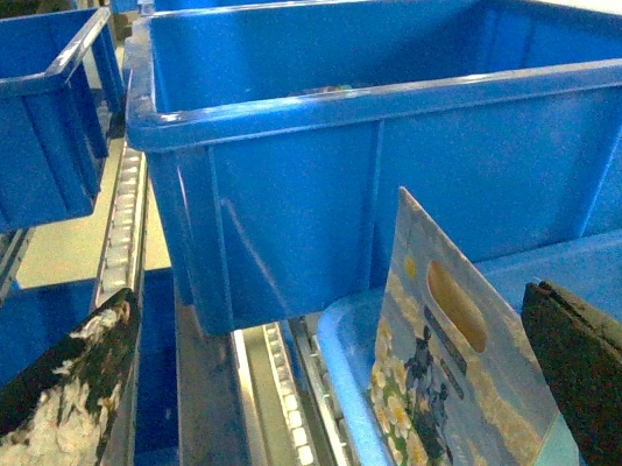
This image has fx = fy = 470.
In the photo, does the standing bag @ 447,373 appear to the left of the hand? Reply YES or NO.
NO
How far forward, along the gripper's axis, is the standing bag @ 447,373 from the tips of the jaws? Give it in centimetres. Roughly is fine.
~7 centimetres
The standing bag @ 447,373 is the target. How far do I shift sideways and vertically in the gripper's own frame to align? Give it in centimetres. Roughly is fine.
right 6 centimetres, down 11 centimetres
